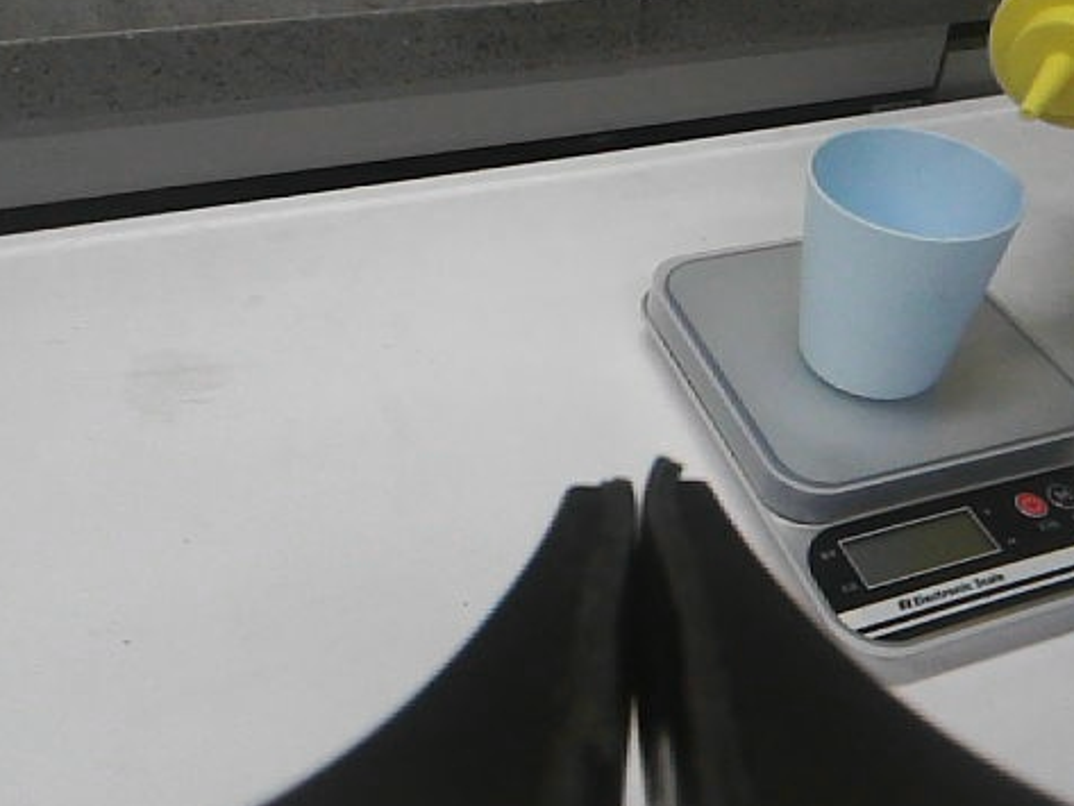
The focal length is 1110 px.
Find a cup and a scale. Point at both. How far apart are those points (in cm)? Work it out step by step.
Cup: at (902, 314), depth ~ 38.7 cm
Scale: at (959, 521), depth ~ 39.7 cm
Offset across the image ~ 7.7 cm
Depth offset = 39.7 - 38.7 = 1.0 cm
Distance = sqrt(offset across the image**2 + depth offset**2) = sqrt(7.7**2 + 1.0**2) = 7.8 cm
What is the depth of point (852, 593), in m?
0.369
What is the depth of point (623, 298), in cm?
52.5
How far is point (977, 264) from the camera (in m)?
0.375
